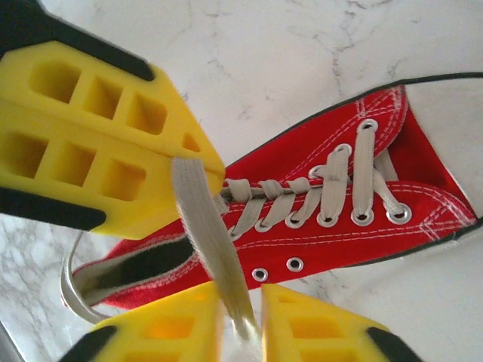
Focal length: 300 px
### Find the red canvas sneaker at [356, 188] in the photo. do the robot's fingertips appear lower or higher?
lower

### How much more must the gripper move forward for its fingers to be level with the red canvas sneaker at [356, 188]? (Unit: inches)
about 2.1 inches

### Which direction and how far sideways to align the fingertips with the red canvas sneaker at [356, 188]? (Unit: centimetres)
5.1 centimetres right

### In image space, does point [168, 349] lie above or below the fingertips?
below

